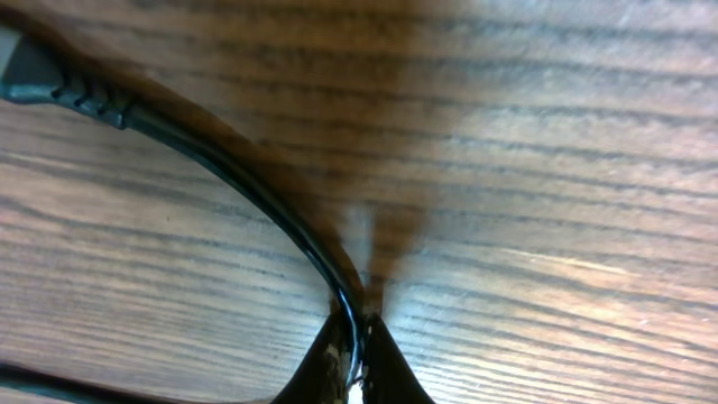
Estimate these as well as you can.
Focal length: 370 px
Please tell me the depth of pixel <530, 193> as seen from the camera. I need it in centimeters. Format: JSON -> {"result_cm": 7.1}
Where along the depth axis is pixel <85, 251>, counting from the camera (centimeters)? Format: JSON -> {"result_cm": 8.6}
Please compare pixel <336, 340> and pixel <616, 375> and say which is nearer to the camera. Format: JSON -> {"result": "pixel <336, 340>"}
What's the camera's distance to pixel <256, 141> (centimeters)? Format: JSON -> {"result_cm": 6.8}
